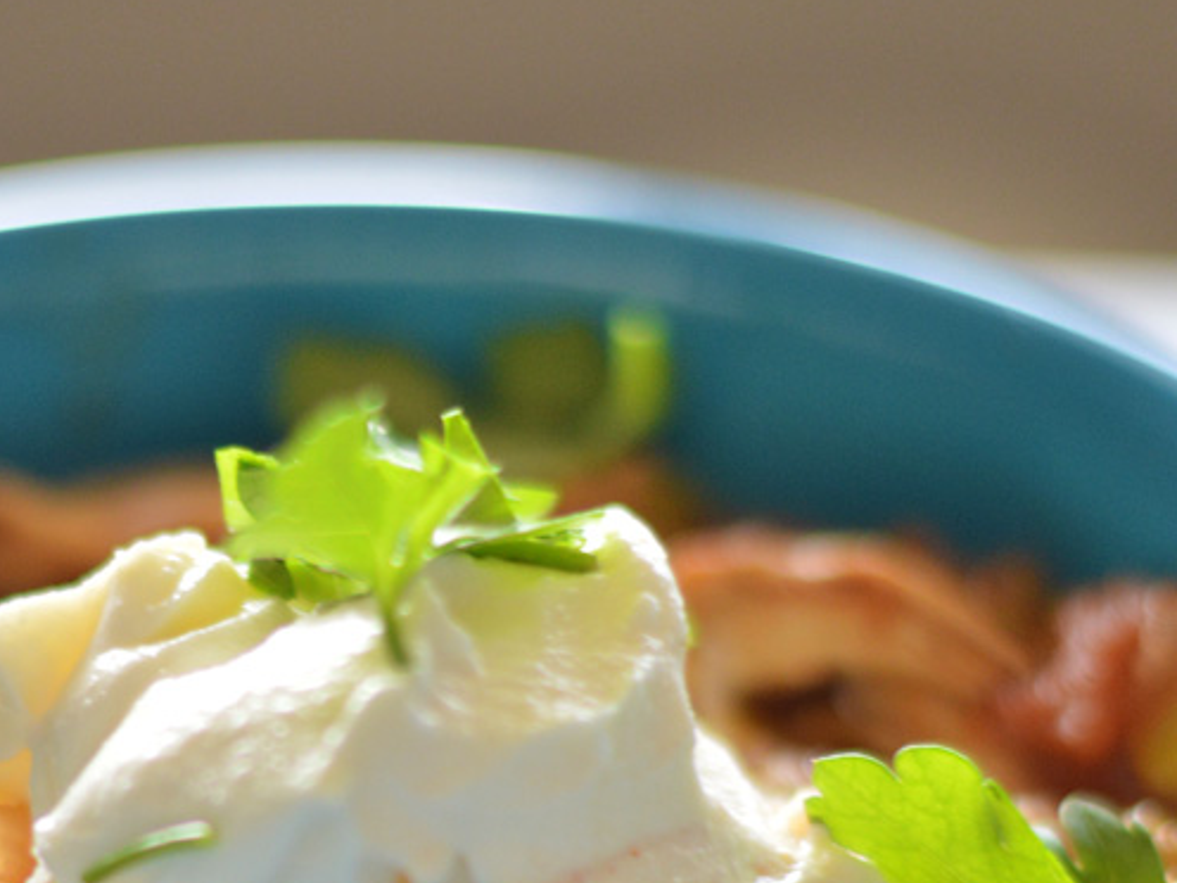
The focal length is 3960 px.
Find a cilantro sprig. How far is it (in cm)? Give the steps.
Position in the image: (383, 509)
Edge pixels: (224, 499), (584, 518)
Apparent size = sqrt((584 - 224)^2 + (518 - 499)^2) = 361 px
Actual size: about 2.6 cm
Distance = focal length * actual size / apparent size = 3960 * 2.6 / 361 = 28.5 cm
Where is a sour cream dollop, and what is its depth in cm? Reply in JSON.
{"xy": [383, 756], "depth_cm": 28.1}
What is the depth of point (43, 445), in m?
0.397
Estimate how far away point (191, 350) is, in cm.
39.3
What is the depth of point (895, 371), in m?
0.377
